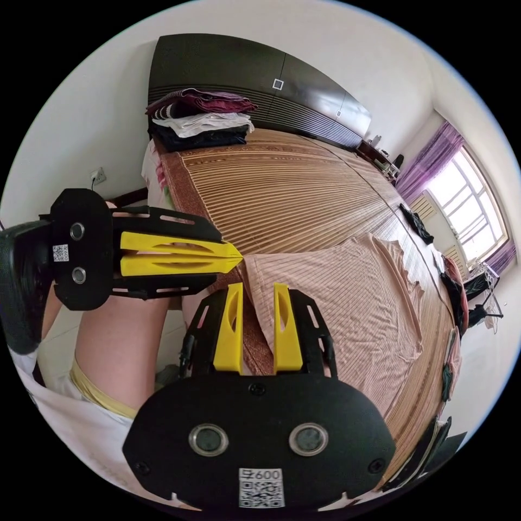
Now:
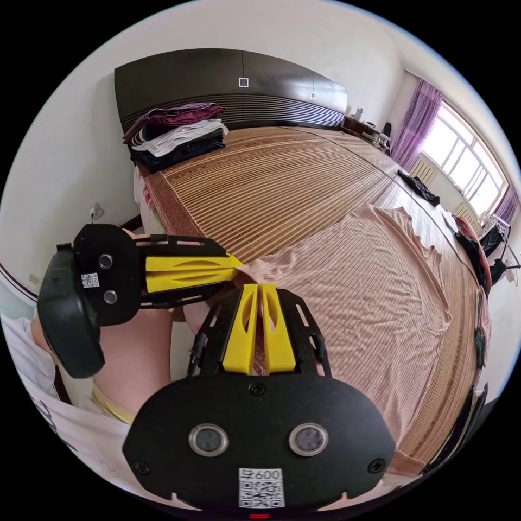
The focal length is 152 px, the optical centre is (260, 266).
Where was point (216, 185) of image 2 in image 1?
[234, 182]
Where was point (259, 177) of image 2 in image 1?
[275, 184]
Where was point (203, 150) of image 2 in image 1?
[225, 142]
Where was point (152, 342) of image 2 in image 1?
[146, 328]
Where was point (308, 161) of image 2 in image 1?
[322, 179]
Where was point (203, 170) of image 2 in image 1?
[223, 162]
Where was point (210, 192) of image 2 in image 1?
[227, 188]
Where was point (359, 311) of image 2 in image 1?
[345, 329]
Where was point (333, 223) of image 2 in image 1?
[335, 244]
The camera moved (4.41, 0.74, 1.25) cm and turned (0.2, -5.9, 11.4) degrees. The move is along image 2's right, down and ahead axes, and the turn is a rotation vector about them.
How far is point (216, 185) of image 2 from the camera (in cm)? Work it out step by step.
Match in image 1: (234, 182)
Lens distortion: too large to triangulate
Depth: about 36.8 cm
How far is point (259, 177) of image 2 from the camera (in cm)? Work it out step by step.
Match in image 1: (275, 184)
Lens distortion: too large to triangulate
Depth: about 40.5 cm
